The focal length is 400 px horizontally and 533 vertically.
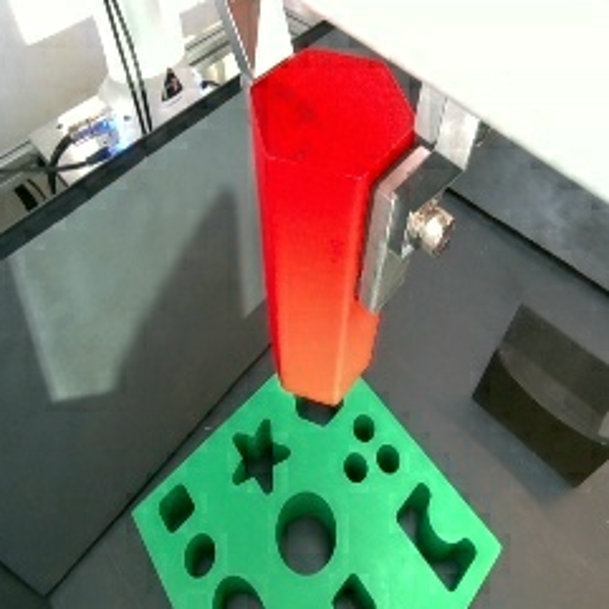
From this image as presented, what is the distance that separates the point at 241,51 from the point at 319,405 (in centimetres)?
35.8

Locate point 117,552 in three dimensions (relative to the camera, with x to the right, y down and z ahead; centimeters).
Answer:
(-18.2, 18.1, 37.6)

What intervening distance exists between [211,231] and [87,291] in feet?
0.443

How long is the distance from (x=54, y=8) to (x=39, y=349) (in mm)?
667

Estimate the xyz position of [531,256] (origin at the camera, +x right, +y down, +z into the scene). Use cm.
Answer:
(32.5, -5.1, 56.5)

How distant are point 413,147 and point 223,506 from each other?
306 mm

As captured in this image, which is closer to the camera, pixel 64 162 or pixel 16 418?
pixel 16 418

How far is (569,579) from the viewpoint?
1.199ft

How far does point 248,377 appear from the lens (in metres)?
0.469

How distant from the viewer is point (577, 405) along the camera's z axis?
0.444 metres

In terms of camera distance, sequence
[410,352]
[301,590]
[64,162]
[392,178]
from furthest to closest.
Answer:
[64,162] → [410,352] → [301,590] → [392,178]

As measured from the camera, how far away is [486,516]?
393 millimetres

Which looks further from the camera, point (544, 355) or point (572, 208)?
point (572, 208)

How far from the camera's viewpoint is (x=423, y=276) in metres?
0.547

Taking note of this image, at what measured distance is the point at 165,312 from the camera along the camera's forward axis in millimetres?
416

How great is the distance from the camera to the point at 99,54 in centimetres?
84.7

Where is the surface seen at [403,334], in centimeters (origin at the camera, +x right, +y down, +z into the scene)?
(12.4, 2.9, 50.0)

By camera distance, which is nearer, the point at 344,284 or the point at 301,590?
the point at 344,284

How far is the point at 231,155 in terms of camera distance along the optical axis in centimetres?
45.8

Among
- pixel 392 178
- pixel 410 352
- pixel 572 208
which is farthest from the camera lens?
pixel 572 208

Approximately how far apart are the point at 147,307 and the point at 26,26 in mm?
633

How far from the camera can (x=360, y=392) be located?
1.323 ft

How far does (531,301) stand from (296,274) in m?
0.497
